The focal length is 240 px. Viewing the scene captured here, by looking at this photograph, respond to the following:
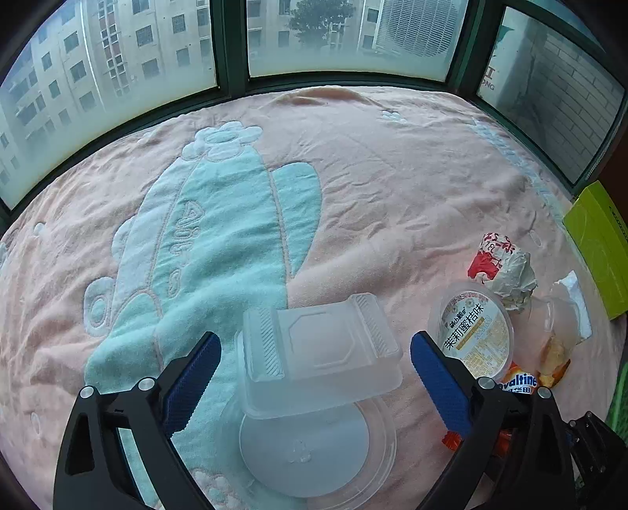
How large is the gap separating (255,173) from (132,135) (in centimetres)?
26.6

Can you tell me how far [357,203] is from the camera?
20.1cm

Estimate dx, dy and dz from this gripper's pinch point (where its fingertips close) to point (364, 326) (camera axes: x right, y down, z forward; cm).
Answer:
(2.5, -0.6, -1.7)

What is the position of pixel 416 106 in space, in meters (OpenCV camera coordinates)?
(0.190, -0.295, 0.344)

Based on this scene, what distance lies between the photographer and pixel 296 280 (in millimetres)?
160

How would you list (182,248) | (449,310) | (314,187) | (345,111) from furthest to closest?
1. (345,111)
2. (314,187)
3. (182,248)
4. (449,310)

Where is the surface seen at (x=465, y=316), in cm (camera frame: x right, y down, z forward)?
(9.1, 2.9, 12.3)

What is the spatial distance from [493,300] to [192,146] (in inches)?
13.19

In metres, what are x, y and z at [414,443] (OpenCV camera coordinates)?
(0.063, 0.109, 0.111)

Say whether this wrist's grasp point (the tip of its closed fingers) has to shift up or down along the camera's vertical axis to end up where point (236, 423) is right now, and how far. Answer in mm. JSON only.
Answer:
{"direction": "down", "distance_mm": 56}

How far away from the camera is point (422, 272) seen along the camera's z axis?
170 mm

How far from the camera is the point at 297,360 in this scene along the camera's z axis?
4.17 inches

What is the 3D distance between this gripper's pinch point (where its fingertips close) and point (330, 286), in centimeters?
3.8

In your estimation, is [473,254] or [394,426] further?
[473,254]

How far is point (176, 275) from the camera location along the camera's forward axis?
0.160 m

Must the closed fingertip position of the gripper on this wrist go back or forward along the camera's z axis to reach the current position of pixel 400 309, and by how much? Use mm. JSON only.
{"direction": "forward", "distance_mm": 25}

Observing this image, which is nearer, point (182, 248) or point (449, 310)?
point (449, 310)

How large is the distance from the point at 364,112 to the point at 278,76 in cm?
19.0

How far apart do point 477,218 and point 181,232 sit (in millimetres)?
282

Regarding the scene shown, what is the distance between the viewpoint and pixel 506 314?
11.9cm

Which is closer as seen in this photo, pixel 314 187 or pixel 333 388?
pixel 333 388

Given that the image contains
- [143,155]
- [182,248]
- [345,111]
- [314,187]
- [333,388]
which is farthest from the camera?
[345,111]

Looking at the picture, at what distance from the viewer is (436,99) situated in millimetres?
393

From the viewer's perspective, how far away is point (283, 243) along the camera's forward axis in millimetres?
177

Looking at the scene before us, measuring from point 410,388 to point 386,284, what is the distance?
7.4 centimetres

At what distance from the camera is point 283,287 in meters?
0.157

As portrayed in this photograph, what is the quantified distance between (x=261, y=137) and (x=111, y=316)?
241 millimetres
